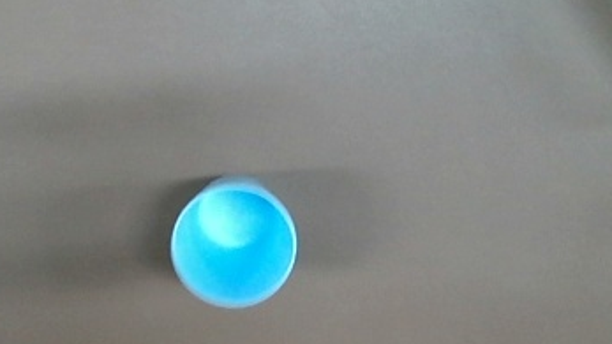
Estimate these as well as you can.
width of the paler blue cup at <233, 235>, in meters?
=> 0.087 m
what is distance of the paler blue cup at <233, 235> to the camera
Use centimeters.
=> 49.2 cm
